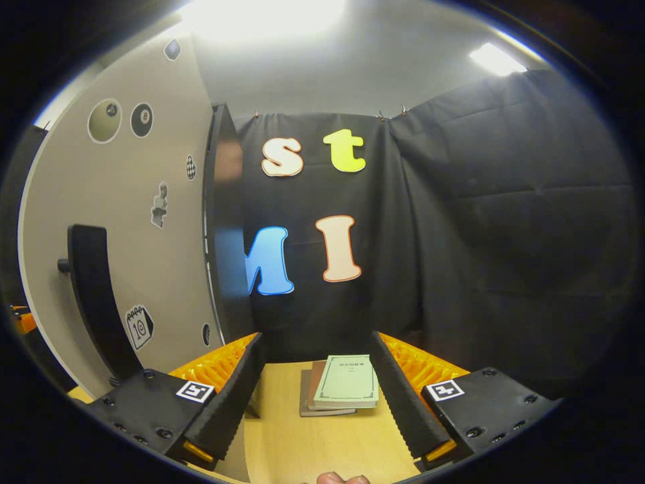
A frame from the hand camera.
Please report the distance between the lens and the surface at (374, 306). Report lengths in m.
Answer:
roughly 0.912m
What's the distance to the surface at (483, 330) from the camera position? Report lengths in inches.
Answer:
roughly 22.4in
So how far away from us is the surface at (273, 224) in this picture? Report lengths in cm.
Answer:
roughly 87.4cm
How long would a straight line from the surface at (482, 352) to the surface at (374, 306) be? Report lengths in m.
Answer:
roughly 0.551m
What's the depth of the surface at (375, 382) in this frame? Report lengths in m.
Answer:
roughly 0.456m
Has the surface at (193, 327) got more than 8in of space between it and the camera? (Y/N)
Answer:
Y
